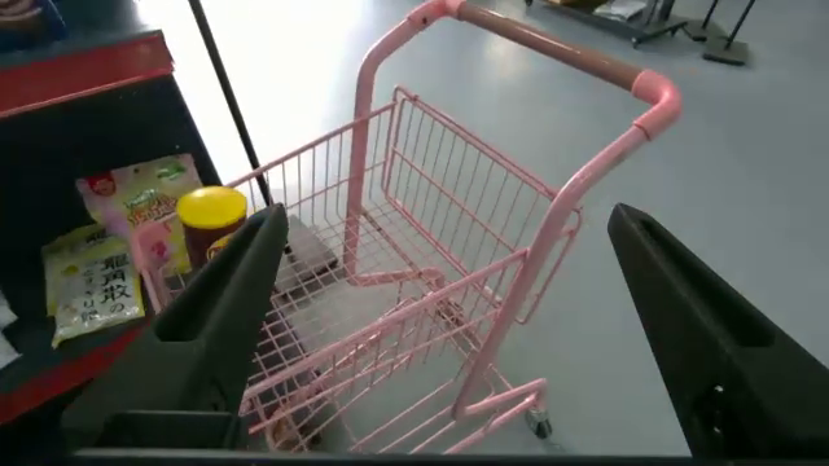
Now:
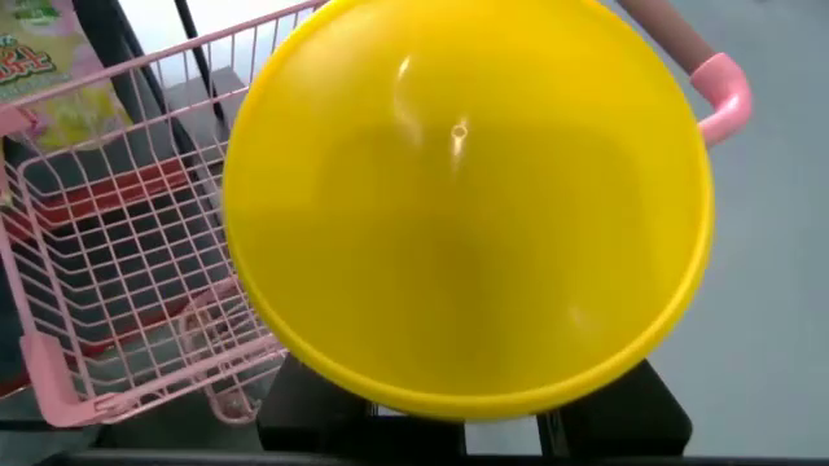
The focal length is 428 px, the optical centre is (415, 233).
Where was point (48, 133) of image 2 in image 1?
[172, 258]
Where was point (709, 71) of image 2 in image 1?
[642, 82]
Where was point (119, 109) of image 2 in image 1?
hidden
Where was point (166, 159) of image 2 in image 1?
hidden
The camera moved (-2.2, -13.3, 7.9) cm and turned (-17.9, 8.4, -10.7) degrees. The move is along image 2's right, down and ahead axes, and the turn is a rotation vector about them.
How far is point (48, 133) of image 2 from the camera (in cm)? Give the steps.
Same point in image 1: (172, 258)
Lens distortion: small
With the camera's turn undone = (172, 258) rotated by (17.9, -8.4, 10.7) degrees = (78, 57)
Parallax in y = 57 - 133 = -76 px
Pixels from centre = 57 - 233 = -176 px
Depth = (focal length × move down - pixels from centre × move ahead) / parallax = (428 × (-13.3) - (-176) × 7.9) / (-76) = (-5692.4 - (-1390.4)) / (-76) = -4302 / (-76) = 56.6 cm
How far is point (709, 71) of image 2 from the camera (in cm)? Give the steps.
Same point in image 1: (642, 82)
Lens distortion: small
With the camera's turn undone = (642, 82) rotated by (17.9, -8.4, 10.7) degrees = (633, -26)
Parallax in y = -26 - 71 = -97 px
Pixels from centre = -26 - 233 = -259 px
Depth = (focal length × move down - pixels from centre × move ahead) / parallax = (428 × (-13.3) - (-259) × 7.9) / (-97) = (-5692.4 - (-2046.1)) / (-97) = -3646.3 / (-97) = 37.6 cm
